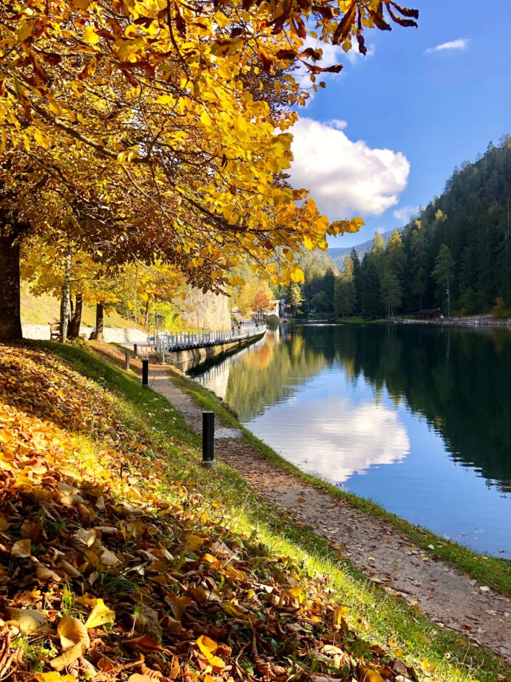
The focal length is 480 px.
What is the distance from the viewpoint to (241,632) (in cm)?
301

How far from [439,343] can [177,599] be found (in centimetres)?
6899

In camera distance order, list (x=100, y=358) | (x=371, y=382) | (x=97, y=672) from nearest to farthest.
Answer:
1. (x=97, y=672)
2. (x=100, y=358)
3. (x=371, y=382)

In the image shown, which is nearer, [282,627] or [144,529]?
[282,627]

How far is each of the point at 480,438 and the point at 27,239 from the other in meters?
19.1

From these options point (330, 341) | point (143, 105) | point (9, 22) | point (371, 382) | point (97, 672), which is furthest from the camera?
point (330, 341)

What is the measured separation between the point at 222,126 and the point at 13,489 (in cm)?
284

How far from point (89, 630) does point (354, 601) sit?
11.1 ft

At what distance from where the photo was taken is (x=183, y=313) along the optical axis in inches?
2131

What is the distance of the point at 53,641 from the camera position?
90.4 inches

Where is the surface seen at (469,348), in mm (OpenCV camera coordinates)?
(25289, 953, 56861)

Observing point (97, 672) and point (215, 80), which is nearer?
point (97, 672)

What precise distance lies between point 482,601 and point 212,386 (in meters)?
29.3

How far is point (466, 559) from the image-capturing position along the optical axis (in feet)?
28.3

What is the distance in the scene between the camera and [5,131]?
13.2 ft

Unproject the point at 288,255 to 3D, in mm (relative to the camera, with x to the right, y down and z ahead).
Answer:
(207, -542, 3081)

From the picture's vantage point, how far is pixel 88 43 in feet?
9.16

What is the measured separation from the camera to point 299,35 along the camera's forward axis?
2052mm

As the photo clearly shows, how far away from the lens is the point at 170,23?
2132 millimetres

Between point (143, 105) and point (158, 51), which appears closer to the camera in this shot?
point (158, 51)

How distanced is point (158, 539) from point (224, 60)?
10.8 feet

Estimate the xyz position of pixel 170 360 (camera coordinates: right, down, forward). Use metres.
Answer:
(-6.53, 1.52, 37.45)

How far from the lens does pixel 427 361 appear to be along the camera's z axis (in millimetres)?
48793
